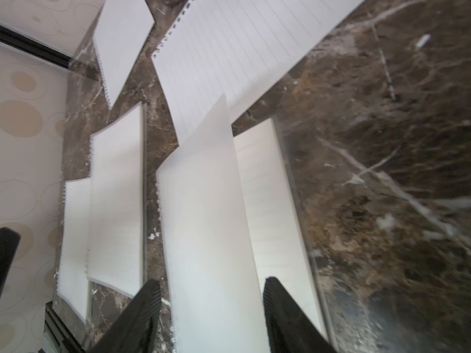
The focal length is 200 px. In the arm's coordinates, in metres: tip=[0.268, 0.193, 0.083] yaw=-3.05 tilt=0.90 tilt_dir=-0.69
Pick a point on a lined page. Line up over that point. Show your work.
Lined page: at (278, 246)
Spot straight below the gripper: (278, 257)
Offset right in the image: about 0.001 m
Offset up in the image: about 0.007 m
Image right, in the arm's axes = (cos(yaw), sin(yaw)) = (cos(-3.05), sin(-3.05)) = (-0.996, -0.091)
Image up, in the arm's axes = (-sin(yaw), cos(yaw)) = (0.091, -0.996)
Move = offset right * image right + offset up * image up = 0.001 * (-0.996, -0.091) + 0.007 * (0.091, -0.996) = (0.000, -0.007) m
New position = tip + move = (0.268, 0.193) + (0.000, -0.007) = (0.268, 0.186) m
Distance to move = sqrt(0.000^2 + (-0.007)^2) = 0.007 m
Lined up before the move (within 0.02 m)? 0.007 < 0.02, so yes
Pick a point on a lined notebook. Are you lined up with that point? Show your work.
Lined notebook: at (231, 44)
Spot straight below the gripper: (278, 257)
Offset right in the image: about -0.040 m
Offset up in the image: about 0.184 m
Image right, in the arm's axes = (cos(yaw), sin(yaw)) = (cos(-3.05), sin(-3.05)) = (-0.996, -0.091)
Image up, in the arm's axes = (-sin(yaw), cos(yaw)) = (0.091, -0.996)
Move = offset right * image right + offset up * image up = -0.040 * (-0.996, -0.091) + 0.184 * (0.091, -0.996) = (0.057, -0.180) m
New position = tip + move = (0.268, 0.193) + (0.057, -0.180) = (0.325, 0.013) m
Distance to move = sqrt(0.057^2 + (-0.180)^2) = 0.189 m
Lined up (within 0.02 m)? 0.189 >= 0.02, so no
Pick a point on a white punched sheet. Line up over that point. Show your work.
White punched sheet: at (115, 262)
Spot straight below the gripper: (278, 257)
Offset right in the image: about -0.257 m
Offset up in the image: about -0.050 m
Image right, in the arm's axes = (cos(yaw), sin(yaw)) = (cos(-3.05), sin(-3.05)) = (-0.996, -0.091)
Image up, in the arm's axes = (-sin(yaw), cos(yaw)) = (0.091, -0.996)
Move = offset right * image right + offset up * image up = -0.257 * (-0.996, -0.091) + (-0.050) * (0.091, -0.996) = (0.251, 0.073) m
New position = tip + move = (0.268, 0.193) + (0.251, 0.073) = (0.519, 0.266) m
Distance to move = sqrt(0.251^2 + 0.073^2) = 0.261 m
Lined up before the move (within 0.02 m)? 0.261 >= 0.02, so no
